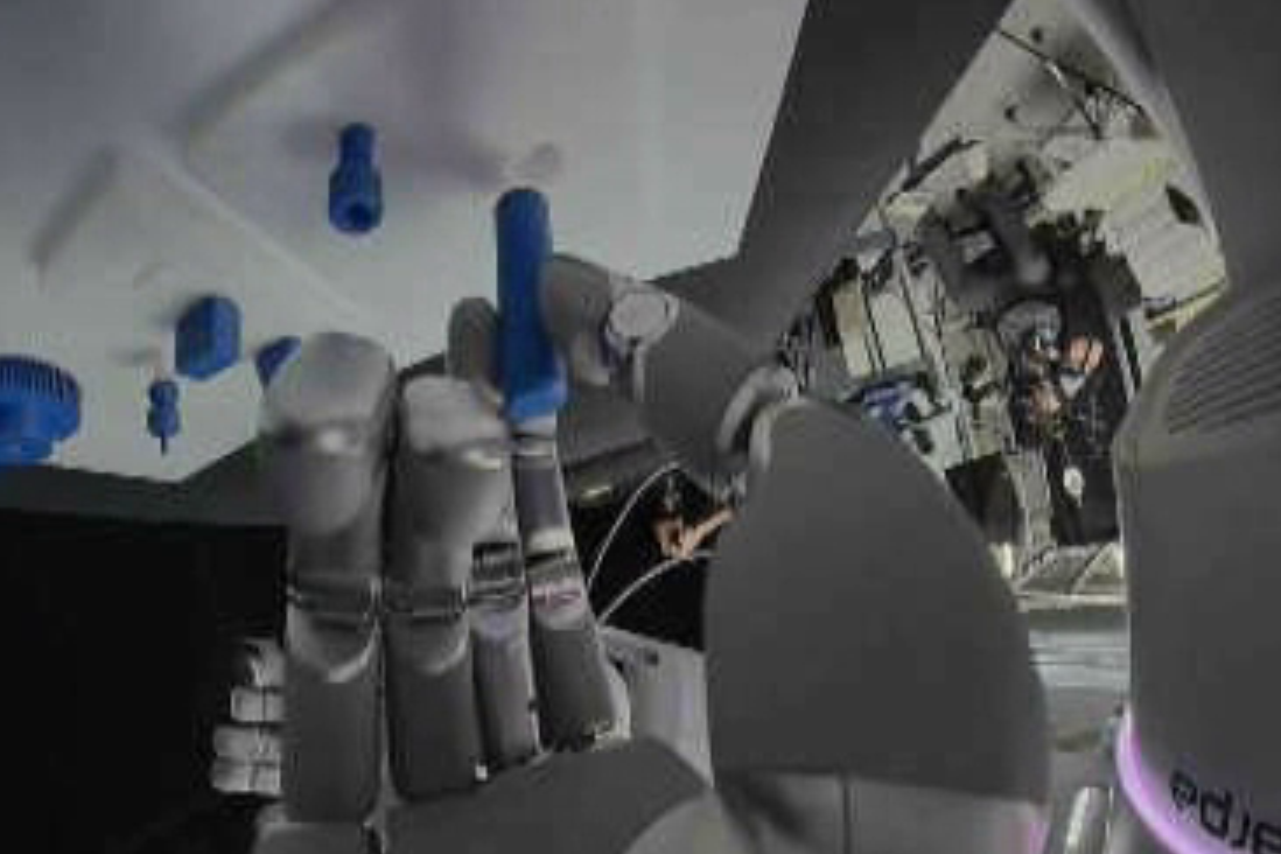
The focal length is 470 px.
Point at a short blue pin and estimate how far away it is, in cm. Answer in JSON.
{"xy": [351, 176], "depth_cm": 8.6}
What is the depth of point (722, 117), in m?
0.134
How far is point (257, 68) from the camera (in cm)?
6.7
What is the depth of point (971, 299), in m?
1.834
